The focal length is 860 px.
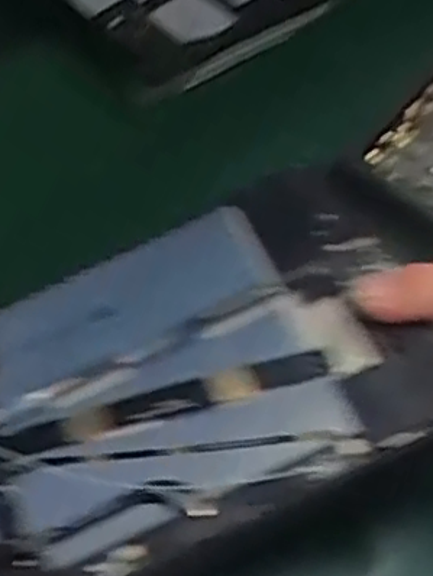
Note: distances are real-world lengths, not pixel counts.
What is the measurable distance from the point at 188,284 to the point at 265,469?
9.5 centimetres

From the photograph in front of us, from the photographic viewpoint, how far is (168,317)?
1.238 ft

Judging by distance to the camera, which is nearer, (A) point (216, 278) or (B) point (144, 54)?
(A) point (216, 278)

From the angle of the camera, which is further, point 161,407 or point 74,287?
point 74,287

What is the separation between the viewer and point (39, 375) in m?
0.373

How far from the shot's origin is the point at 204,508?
32.6 centimetres

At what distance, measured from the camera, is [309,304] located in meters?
0.367

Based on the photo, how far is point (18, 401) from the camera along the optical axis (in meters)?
0.369

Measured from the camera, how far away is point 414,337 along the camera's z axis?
352mm

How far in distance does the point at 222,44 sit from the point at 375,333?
0.288 metres

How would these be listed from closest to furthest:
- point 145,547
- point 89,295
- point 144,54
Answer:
point 145,547
point 89,295
point 144,54

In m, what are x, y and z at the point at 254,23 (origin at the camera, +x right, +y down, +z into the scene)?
(0.024, -0.170, 0.587)

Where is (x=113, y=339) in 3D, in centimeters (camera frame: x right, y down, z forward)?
(-4.5, 2.3, 37.8)

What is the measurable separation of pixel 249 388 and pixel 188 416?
27mm

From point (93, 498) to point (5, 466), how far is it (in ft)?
0.145

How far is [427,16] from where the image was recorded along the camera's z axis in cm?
83.1

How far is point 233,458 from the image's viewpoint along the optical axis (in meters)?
0.334

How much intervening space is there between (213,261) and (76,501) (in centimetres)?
12.1

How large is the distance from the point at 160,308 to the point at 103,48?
0.819 ft

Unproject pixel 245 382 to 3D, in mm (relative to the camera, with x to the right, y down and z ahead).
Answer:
(12, 39, 354)

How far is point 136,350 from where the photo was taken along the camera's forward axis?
37.2 centimetres

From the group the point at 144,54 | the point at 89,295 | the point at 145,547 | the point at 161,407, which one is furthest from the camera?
the point at 144,54

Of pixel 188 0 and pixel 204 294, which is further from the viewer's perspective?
pixel 188 0
